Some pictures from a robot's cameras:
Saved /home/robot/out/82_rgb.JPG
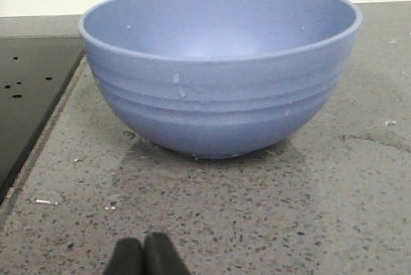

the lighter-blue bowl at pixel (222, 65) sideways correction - Right 0.033 meters
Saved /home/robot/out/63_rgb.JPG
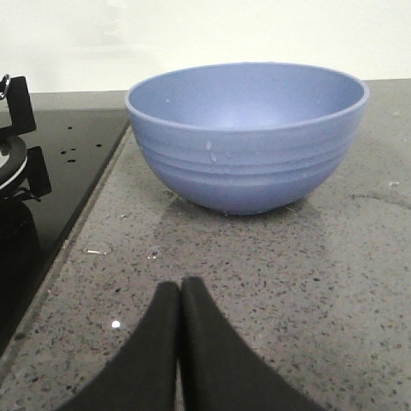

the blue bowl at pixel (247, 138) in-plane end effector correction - Right 0.032 meters; up 0.026 meters
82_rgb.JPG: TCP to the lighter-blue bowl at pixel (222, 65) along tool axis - 0.100 meters
